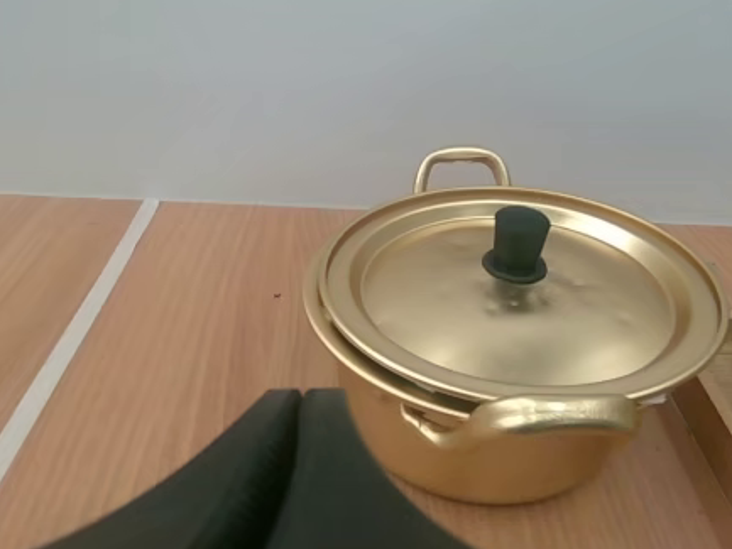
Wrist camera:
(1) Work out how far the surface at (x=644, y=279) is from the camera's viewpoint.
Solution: 11.5 in
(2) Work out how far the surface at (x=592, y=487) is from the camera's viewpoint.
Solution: 11.2 in
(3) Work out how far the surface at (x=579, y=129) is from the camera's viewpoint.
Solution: 18.1 in
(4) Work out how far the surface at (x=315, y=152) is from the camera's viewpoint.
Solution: 18.6 in
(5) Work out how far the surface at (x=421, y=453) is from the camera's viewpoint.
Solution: 10.0 in
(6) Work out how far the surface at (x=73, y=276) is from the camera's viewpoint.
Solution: 16.2 in
